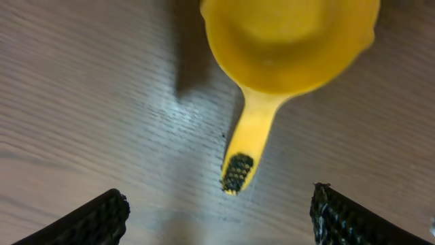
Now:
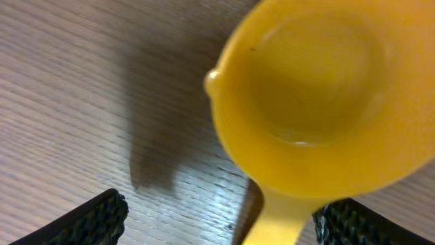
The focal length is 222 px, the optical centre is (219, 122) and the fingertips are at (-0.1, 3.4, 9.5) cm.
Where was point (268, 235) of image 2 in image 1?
[247, 129]
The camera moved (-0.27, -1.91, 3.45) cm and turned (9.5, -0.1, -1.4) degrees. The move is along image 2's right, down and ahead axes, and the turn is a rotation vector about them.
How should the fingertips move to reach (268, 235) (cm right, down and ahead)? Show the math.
Match in image 1: (247, 129)
Lens distortion: small
Without the rotation = (247, 129) rotated by (-9.5, 0.1, 1.4) degrees = (247, 167)
Shift in y = 167 - 235 = -68 px
Pixels from centre = 167 - 122 = 45 px
Depth = (focal length * move down - pixels from centre * move ahead) / shift = (222 * (-1.91) - 45 * 3.45) / (-68) = (-424.02 - 155.25) / (-68) = -579.27 / (-68) = 8.5 cm
Right of the camera = (x - centre x) * depth / focal length = (268 - 219) * 8.5 / 222 = 1.9 cm
Down from the camera = (y - centre y) * depth / focal length = (235 - 122) * 8.5 / 222 = 4.3 cm
Offset = (right, down, depth) - fingertips = (1.9, 4.3, 8.5) - (-0.1, 3.4, 9.5) = (2.0, 0.9, -1.0) cm
Between the fingers? maybe
